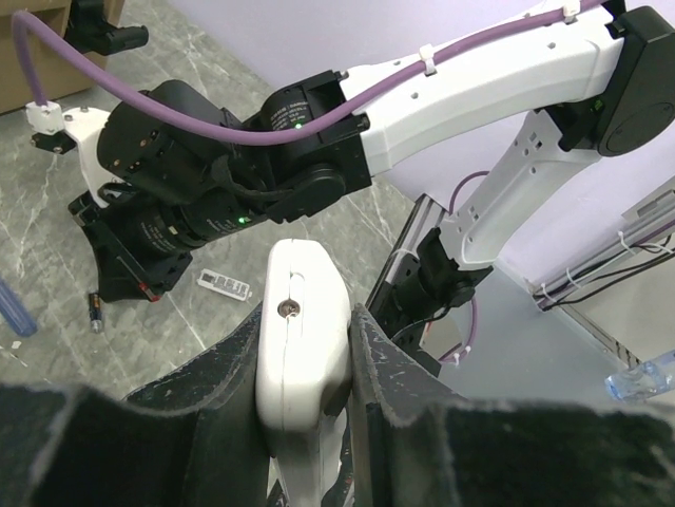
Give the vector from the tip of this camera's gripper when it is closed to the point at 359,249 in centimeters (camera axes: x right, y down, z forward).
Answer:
(3.9, -2.4, 53.3)

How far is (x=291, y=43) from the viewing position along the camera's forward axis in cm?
79.5

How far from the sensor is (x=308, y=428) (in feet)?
0.309

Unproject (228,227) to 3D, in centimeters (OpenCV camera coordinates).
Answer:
(-7.9, -1.9, 33.1)

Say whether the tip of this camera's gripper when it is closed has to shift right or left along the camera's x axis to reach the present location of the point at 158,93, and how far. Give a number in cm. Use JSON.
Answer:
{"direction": "left", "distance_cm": 9.6}

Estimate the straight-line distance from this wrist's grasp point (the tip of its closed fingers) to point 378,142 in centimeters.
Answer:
18.1

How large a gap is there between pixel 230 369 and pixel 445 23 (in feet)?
2.392

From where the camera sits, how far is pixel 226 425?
67 millimetres

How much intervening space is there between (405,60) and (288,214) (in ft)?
0.433

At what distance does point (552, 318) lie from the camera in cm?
85.9

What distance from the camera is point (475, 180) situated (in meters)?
0.817

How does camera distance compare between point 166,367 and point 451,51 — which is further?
point 166,367

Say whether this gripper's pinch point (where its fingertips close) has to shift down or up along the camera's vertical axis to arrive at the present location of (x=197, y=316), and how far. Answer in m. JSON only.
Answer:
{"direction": "down", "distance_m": 0.048}

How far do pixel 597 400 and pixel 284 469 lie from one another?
0.843 meters

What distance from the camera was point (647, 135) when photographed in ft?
1.182

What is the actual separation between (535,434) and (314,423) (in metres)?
0.068

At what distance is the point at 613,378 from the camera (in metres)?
0.828

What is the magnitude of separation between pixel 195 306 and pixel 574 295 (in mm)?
677

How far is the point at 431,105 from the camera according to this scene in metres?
0.296

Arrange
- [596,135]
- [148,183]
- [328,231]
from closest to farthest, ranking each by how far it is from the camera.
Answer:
[148,183], [596,135], [328,231]

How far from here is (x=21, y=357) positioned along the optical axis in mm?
374

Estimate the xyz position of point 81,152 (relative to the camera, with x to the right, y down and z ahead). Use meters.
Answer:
(-0.184, -0.072, 0.325)

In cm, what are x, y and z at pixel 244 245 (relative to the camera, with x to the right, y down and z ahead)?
(-11.6, -1.0, 56.8)

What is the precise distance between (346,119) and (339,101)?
0.074 ft

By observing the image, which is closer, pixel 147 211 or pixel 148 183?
pixel 148 183

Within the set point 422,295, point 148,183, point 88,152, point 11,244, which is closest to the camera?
point 148,183

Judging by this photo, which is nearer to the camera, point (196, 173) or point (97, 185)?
point (196, 173)
